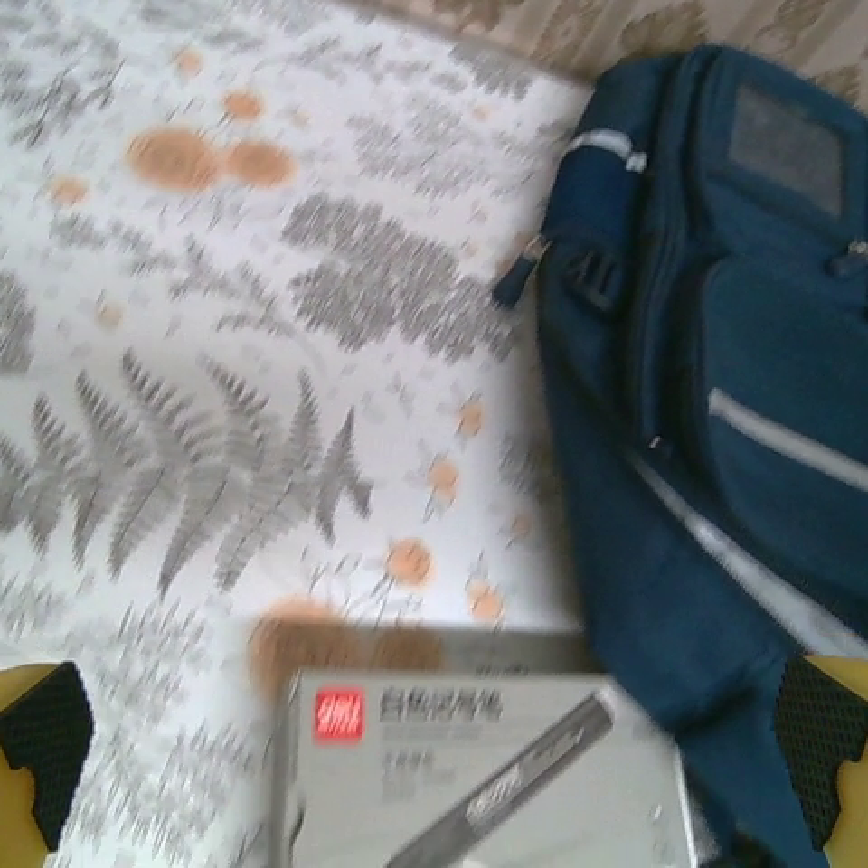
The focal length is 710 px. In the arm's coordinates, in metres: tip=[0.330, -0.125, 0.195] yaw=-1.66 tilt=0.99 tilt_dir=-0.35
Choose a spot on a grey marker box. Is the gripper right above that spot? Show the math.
Grey marker box: pixel (467, 769)
Going straight down, the gripper lands at: (243, 763)
Error right in the image ≈ 0.069 m
Error up in the image ≈ -0.003 m
Image right, in the arm's axes = (cos(yaw), sin(yaw)) = (cos(-1.66), sin(-1.66)) = (-0.089, -0.996)
Image up, in the arm's axes = (-sin(yaw), cos(yaw)) = (0.996, -0.089)
Move = error right × image right + error up × image up = 0.069 × (-0.089, -0.996) + (-0.003) × (0.996, -0.089) = (-0.009, -0.068) m
Goal = tip + move = (0.330, -0.125) + (-0.009, -0.068) = (0.321, -0.193) m
Distance to move = √((-0.009)² + (-0.068)²) = 0.069 m
Lined up (within 0.02 m)? 0.069 ≥ 0.02, so no
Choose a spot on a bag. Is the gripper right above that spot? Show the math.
Bag: pixel (774, 362)
Going straight down, the gripper lands at: (243, 763)
Error right in the image ≈ 0.206 m
Error up in the image ≈ 0.162 m
Image right, in the arm's axes = (cos(yaw), sin(yaw)) = (cos(-1.66), sin(-1.66)) = (-0.089, -0.996)
Image up, in the arm's axes = (-sin(yaw), cos(yaw)) = (0.996, -0.089)
Move = error right × image right + error up × image up = 0.206 × (-0.089, -0.996) + 0.162 × (0.996, -0.089) = (0.143, -0.220) m
Goal = tip + move = (0.330, -0.125) + (0.143, -0.220) = (0.473, -0.345) m
Distance to move = √(0.143² + (-0.220)²) = 0.262 m
Lined up (within 0.02 m)? 0.262 ≥ 0.02, so no
